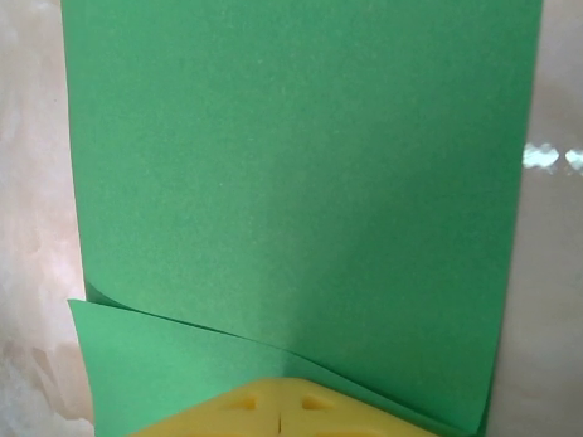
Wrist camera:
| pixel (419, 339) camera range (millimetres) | 76 |
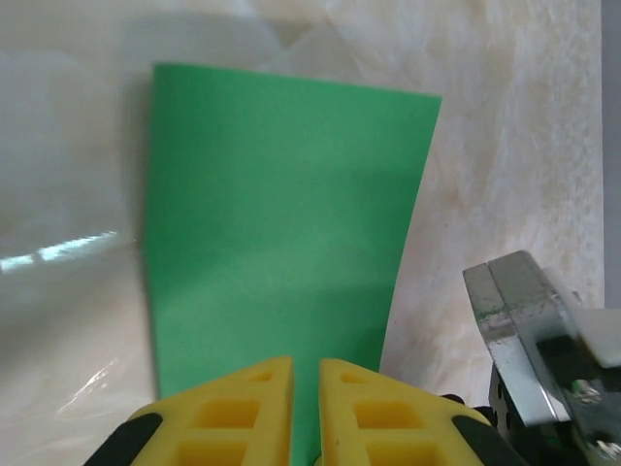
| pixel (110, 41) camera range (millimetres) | 104 |
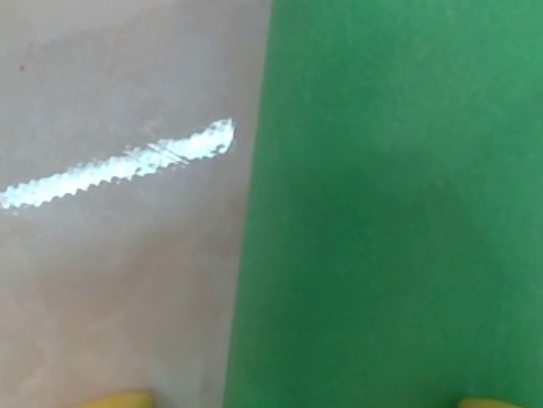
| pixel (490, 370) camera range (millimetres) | 87 |
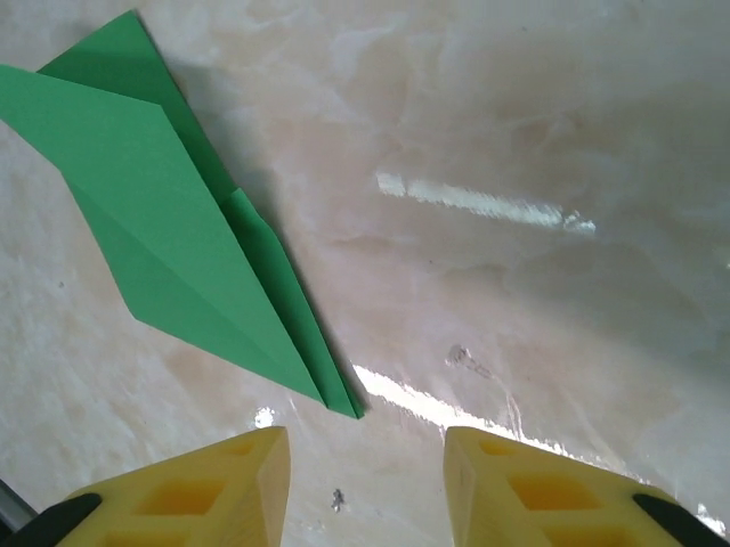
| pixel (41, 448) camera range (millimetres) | 288 |
